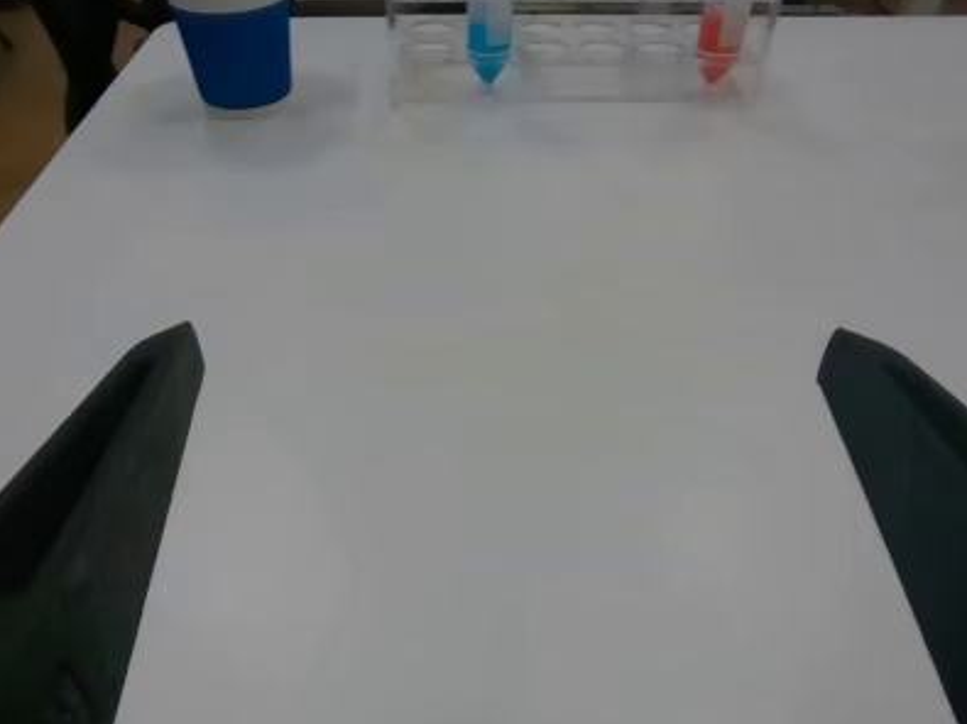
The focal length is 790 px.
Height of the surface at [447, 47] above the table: 0.024 m.
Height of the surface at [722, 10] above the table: 0.057 m.
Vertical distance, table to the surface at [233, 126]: 0.000 m.
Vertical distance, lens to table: 0.224 m.
